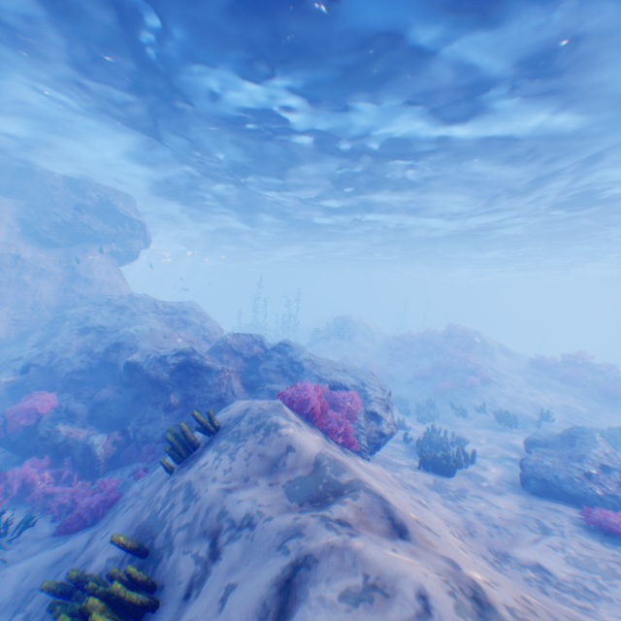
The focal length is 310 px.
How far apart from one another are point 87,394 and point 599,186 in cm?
2610

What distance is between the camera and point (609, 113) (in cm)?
1081

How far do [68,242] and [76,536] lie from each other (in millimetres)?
18063

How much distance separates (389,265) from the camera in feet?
166

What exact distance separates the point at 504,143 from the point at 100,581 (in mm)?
17768

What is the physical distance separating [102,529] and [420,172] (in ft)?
59.8

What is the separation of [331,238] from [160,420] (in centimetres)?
2674

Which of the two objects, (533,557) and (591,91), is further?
(591,91)

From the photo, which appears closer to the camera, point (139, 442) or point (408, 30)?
point (408, 30)

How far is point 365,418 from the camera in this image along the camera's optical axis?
9.62 meters

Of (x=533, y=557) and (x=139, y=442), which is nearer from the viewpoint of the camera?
(x=533, y=557)

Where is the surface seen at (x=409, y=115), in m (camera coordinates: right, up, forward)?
(3.71, 7.25, 11.57)

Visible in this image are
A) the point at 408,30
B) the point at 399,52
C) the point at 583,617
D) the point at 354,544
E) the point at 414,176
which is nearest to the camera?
the point at 354,544

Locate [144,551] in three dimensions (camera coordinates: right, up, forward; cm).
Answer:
(-239, -347, 447)

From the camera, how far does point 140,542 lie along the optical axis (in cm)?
448

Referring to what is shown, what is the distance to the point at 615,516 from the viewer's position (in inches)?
263

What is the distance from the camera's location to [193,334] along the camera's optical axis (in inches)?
621

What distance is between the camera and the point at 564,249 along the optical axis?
32.5 m

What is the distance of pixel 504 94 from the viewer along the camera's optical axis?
10.2 meters

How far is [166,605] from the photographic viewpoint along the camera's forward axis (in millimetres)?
3637

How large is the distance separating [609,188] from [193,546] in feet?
79.1

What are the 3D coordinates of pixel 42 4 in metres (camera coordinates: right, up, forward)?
(-6.80, 7.76, 7.87)

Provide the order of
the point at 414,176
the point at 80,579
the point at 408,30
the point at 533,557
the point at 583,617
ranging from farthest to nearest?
the point at 414,176, the point at 408,30, the point at 533,557, the point at 80,579, the point at 583,617
